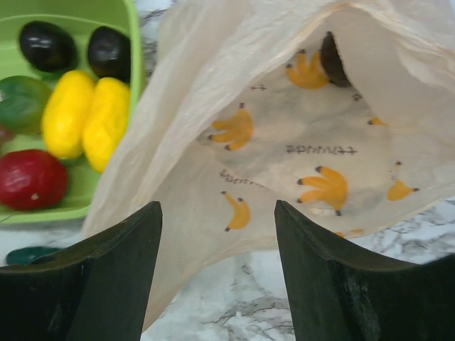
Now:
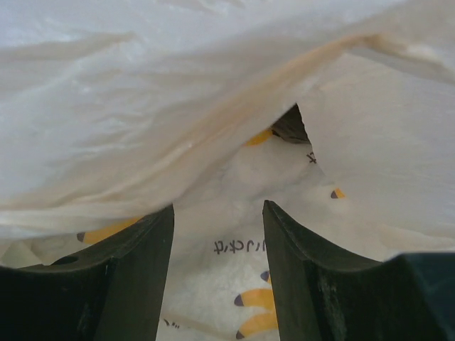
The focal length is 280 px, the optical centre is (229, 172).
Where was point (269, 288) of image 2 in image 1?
[319, 176]
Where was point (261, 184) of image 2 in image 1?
[319, 113]
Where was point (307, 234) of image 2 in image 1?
on the gripper
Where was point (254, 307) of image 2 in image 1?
[310, 186]
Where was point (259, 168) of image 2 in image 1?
[318, 103]
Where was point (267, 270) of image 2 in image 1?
[319, 165]
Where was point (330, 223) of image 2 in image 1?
[366, 140]
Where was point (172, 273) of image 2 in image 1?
[260, 161]
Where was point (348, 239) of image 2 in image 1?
[378, 152]
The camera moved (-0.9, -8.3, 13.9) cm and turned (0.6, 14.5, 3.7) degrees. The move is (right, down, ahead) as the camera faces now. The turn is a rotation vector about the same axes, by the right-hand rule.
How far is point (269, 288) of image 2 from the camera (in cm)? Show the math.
Match in image 1: (319, 176)
Lens distortion: small
With the camera's turn undone = (319, 176) rotated by (-0.6, -14.5, -3.7) degrees = (245, 175)
Parallax in y = 175 - 288 = -113 px
Pixels from centre = 175 - 172 = 3 px
Depth = (focal length * move down - pixels from centre * move ahead) / parallax = (280 * (-8.3) - 3 * 13.9) / (-113) = (-2324 - 41.7) / (-113) = -2365.7 / (-113) = 20.9 cm
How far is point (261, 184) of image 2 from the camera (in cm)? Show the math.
Match in image 1: (319, 113)
Lens distortion: small
With the camera's turn undone = (319, 113) rotated by (-0.6, -14.5, -3.7) degrees = (242, 115)
Parallax in y = 115 - 184 = -69 px
Pixels from centre = 115 - 172 = -57 px
Depth = (focal length * move down - pixels from centre * move ahead) / parallax = (280 * (-8.3) - (-57) * 13.9) / (-69) = (-2324 - (-792.3)) / (-69) = -1531.7 / (-69) = 22.2 cm
